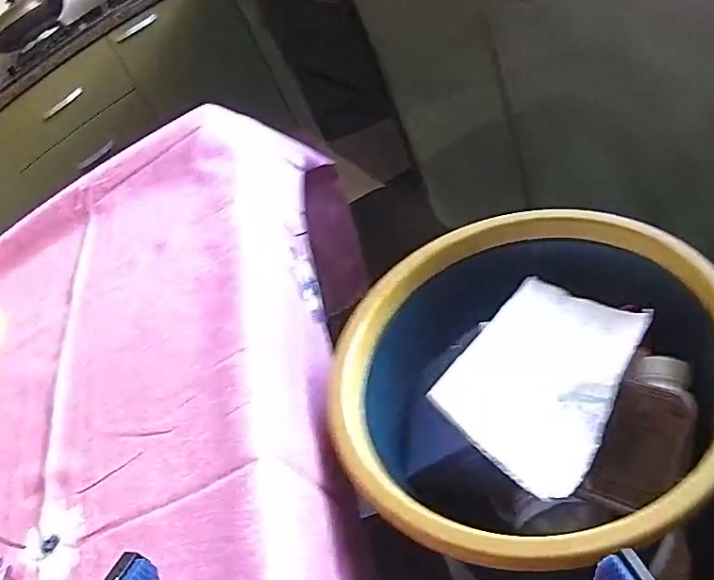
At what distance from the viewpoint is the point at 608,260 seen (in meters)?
0.346

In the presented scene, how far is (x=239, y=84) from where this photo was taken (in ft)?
6.053

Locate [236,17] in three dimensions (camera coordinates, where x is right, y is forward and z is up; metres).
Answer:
(-0.385, 1.727, 0.905)

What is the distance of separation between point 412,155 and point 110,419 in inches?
41.59

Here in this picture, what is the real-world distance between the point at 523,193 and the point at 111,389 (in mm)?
755

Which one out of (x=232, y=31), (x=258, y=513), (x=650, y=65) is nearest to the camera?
(x=258, y=513)

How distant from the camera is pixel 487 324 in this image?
0.333 m

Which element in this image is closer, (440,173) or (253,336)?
(253,336)

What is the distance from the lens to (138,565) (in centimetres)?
9.8

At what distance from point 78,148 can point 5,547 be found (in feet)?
5.630

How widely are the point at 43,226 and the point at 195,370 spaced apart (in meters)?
0.352

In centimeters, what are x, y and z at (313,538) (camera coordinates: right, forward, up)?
(-1.9, 23.1, -10.5)

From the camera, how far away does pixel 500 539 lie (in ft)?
0.730

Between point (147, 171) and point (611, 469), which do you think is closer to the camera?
point (611, 469)

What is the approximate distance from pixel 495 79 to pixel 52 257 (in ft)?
2.030

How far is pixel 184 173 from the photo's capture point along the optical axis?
1.633ft

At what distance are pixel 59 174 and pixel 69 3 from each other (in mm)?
724

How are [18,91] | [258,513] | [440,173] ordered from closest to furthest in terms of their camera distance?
[258,513] < [440,173] < [18,91]

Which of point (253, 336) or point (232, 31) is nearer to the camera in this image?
point (253, 336)

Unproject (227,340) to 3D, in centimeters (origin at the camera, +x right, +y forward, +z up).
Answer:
(-7.1, 31.2, -2.7)

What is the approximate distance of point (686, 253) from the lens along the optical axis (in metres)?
0.301

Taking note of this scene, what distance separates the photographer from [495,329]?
0.329 metres

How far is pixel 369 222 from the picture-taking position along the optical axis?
5.100ft
